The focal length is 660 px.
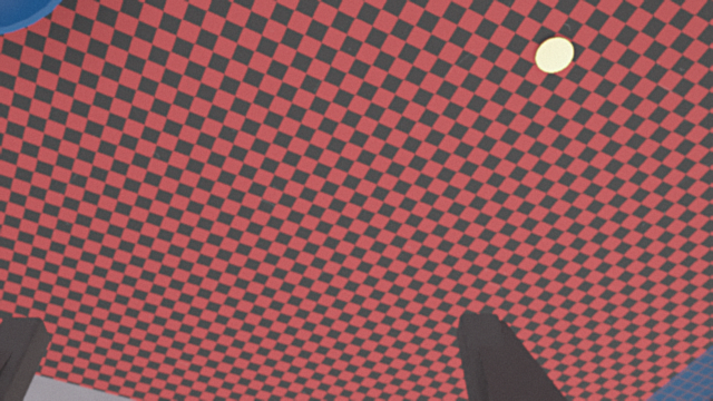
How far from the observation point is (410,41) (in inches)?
13.41

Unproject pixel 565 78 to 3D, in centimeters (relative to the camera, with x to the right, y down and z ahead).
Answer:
(11.2, -6.6, 35.6)

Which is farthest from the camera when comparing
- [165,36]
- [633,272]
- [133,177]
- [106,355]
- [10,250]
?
[106,355]

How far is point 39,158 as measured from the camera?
377 millimetres

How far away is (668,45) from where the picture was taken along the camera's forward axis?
34.6 centimetres

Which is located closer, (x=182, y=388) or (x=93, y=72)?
(x=93, y=72)

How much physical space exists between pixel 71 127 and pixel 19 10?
0.257 feet

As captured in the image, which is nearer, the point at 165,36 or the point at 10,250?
the point at 165,36

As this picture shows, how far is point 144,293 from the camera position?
1.457 ft

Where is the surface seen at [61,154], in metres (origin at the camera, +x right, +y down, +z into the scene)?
(-0.167, -0.026, 0.376)

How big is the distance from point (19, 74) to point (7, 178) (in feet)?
0.235

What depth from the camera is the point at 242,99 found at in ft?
1.175

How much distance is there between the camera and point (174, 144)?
37.4cm

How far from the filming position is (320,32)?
0.336 metres

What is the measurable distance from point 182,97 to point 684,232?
0.321m

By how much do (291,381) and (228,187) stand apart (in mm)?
186

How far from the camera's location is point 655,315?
47.2cm

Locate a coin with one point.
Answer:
[554, 54]
